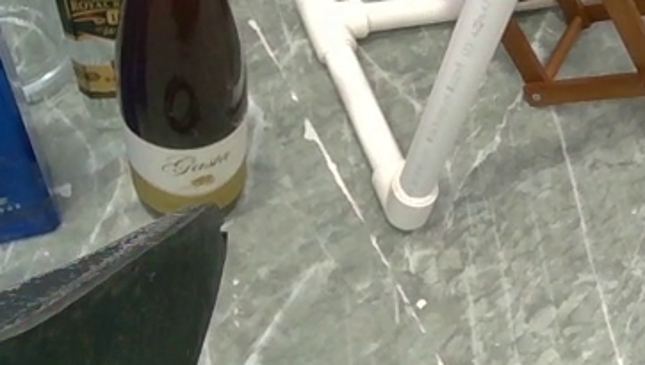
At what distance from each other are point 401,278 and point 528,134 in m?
0.178

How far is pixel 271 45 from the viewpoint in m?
0.662

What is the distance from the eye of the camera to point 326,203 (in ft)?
1.921

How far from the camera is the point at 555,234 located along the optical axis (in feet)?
1.928

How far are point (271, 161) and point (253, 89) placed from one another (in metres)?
0.070

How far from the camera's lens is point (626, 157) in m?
0.634

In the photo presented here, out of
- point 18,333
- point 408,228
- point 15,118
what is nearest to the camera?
point 18,333

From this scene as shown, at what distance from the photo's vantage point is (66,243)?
0.554 metres

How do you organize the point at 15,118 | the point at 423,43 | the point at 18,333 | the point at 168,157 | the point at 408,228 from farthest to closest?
the point at 423,43, the point at 408,228, the point at 168,157, the point at 15,118, the point at 18,333

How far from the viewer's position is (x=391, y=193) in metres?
0.544

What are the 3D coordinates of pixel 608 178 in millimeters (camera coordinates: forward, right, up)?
(619, 241, 2)

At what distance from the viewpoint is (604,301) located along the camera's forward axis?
1.835 feet

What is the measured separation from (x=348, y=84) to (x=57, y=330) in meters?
0.526

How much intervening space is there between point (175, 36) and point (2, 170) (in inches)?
5.53

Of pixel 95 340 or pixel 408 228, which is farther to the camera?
pixel 408 228

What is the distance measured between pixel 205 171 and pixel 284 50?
194 mm

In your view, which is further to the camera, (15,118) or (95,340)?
(15,118)

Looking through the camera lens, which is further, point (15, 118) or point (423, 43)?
point (423, 43)

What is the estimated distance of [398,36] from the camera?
2.234 ft

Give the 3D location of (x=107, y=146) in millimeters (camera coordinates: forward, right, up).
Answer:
(596, -151, 27)

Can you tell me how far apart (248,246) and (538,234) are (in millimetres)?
219

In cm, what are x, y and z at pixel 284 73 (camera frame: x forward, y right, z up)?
(64.7, -2.9, 9.0)

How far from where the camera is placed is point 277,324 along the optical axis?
535 millimetres
